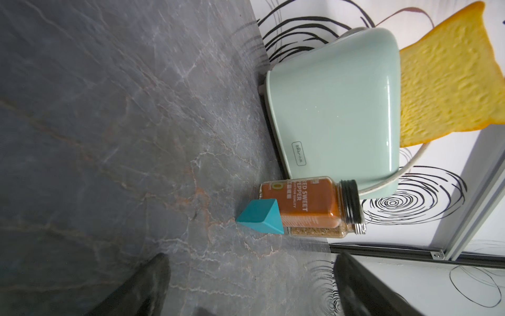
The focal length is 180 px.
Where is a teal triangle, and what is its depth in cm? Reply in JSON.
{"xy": [260, 216], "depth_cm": 16.2}
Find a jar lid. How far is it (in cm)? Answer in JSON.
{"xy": [355, 216], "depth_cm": 16.8}
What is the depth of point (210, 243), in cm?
13.4
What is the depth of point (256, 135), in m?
0.233
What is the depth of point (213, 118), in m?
0.157
